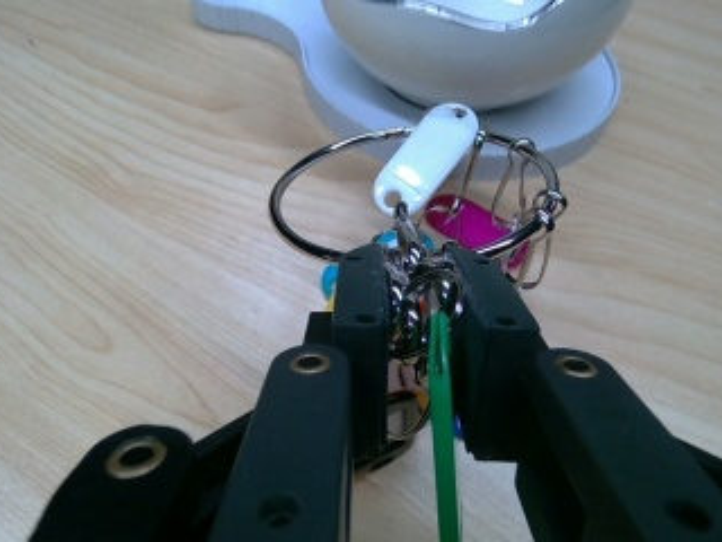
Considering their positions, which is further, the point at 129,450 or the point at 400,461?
the point at 400,461

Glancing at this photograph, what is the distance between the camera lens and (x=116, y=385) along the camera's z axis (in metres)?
0.164

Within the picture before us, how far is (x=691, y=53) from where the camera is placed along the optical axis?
0.295 metres

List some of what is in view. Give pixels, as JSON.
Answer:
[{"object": "keyring", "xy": [429, 156]}]

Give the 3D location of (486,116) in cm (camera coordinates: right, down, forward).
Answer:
(5.9, -7.2, 22.8)

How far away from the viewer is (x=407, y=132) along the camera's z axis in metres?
0.210

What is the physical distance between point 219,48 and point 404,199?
0.618 ft

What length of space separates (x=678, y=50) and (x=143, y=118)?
12.39 inches

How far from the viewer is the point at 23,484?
0.146m

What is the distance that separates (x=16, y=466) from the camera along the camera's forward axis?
0.488ft

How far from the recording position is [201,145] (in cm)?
23.4

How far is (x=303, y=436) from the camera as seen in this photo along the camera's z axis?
58mm

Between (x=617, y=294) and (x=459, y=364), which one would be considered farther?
(x=617, y=294)

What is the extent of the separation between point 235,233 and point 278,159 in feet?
0.154

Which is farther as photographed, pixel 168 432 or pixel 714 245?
pixel 714 245

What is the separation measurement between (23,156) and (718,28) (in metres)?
0.414

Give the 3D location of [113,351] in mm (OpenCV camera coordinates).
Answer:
(-85, 28, 171)

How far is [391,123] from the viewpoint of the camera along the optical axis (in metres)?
0.224
